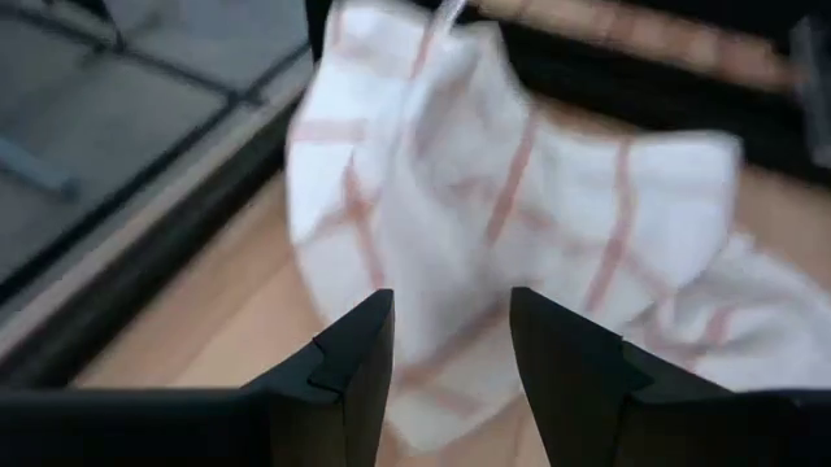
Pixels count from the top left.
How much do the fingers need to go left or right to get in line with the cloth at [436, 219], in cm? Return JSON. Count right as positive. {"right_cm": -0.4}
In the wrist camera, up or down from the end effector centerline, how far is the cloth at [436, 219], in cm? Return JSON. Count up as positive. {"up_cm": 1.2}
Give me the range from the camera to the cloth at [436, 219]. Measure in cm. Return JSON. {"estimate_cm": 14.5}
